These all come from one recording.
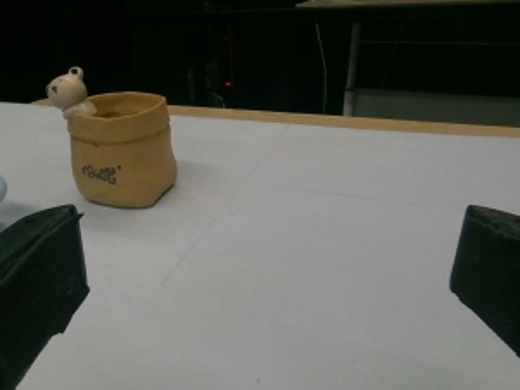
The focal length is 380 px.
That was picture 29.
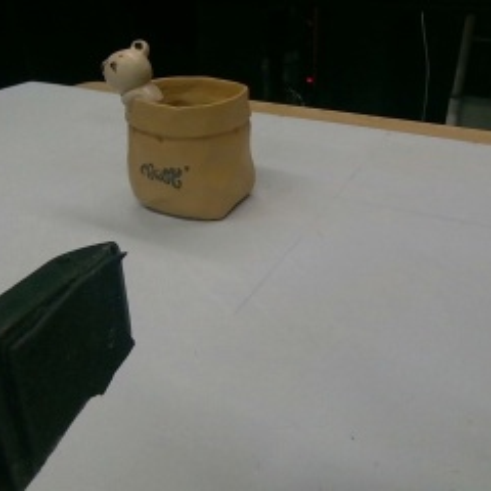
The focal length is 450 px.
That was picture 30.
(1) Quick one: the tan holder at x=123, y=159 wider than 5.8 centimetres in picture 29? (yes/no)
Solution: Yes
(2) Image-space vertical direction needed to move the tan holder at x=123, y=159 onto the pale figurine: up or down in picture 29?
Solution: Up
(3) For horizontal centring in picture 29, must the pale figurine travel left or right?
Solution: Right
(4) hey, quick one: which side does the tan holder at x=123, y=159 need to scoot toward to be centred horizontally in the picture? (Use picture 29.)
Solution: Right
